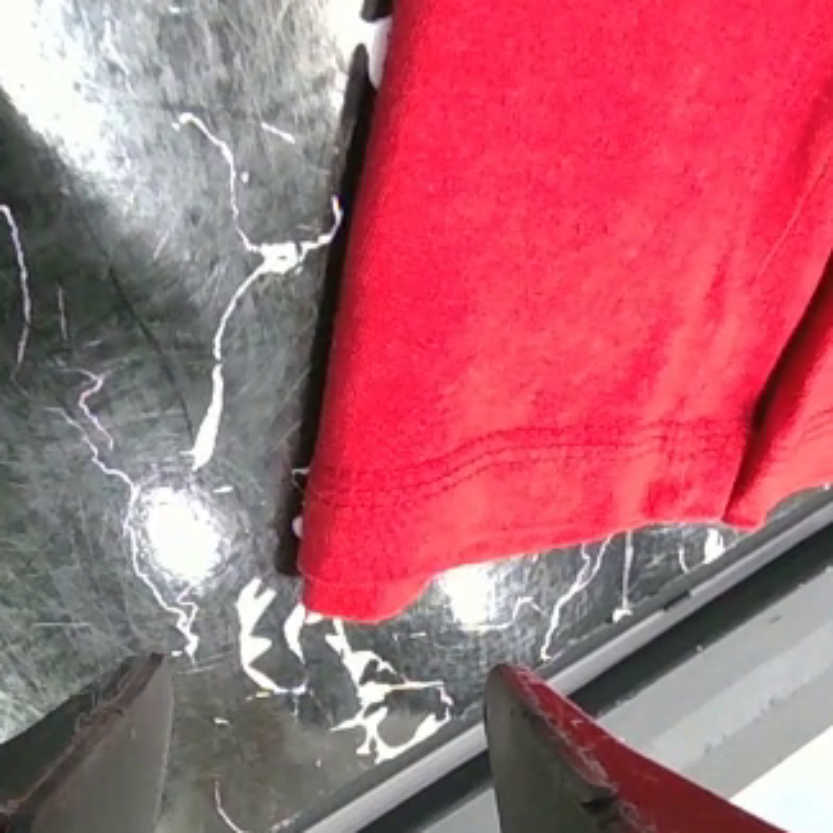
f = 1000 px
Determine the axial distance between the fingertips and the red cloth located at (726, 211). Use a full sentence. The approach depth from the fingertips to the red cloth located at (726, 211) is about 9.9 centimetres.
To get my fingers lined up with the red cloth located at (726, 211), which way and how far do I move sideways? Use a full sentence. Lining my fingers up with the red cloth located at (726, 211) takes a sideways move of 7.9 centimetres to the right.
